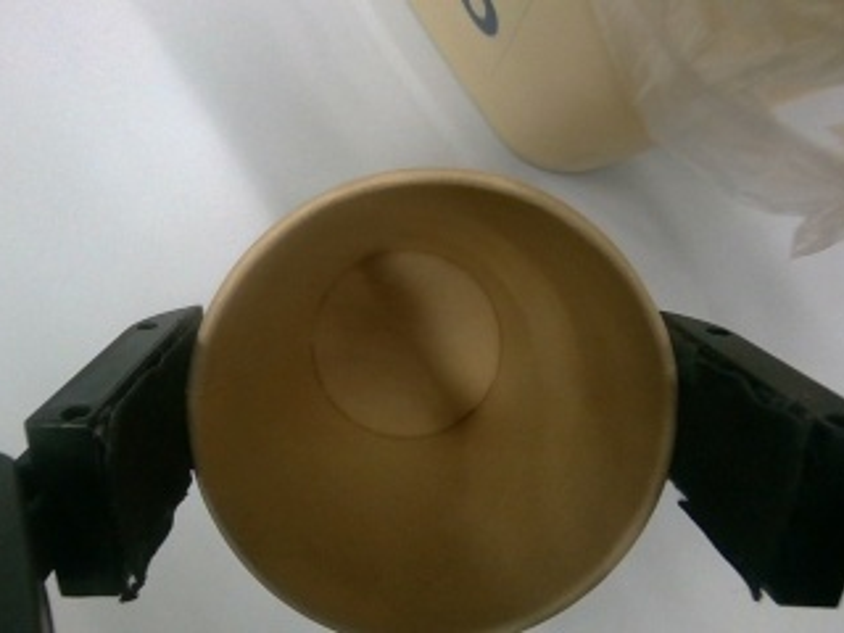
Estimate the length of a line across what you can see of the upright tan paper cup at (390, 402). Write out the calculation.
Physical span ≈ 7.0 cm
Edge pixels: (191, 402), (673, 402)
Span in the image = 673 − 191 = 482 px
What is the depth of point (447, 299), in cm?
15.1
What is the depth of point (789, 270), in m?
0.18
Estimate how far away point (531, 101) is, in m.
0.14
